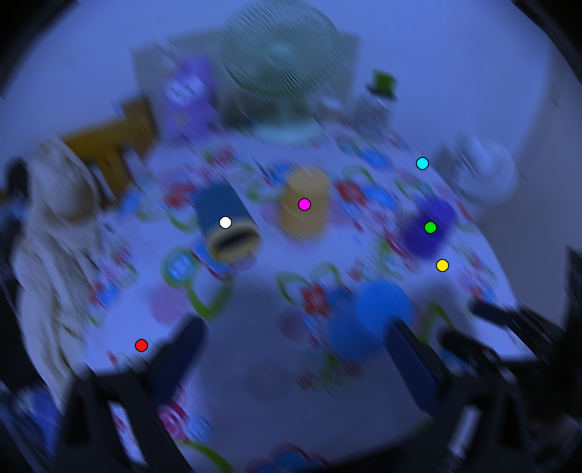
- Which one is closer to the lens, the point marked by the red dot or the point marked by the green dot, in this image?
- It's the point marked by the red dot.
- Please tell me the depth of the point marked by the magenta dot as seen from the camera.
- I'd estimate 252 mm.
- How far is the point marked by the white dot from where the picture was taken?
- Around 240 mm.
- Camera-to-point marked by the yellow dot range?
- Roughly 291 mm.
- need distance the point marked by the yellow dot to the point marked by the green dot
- The distance is about 85 mm.
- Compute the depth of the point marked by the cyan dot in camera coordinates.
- Approximately 470 mm.
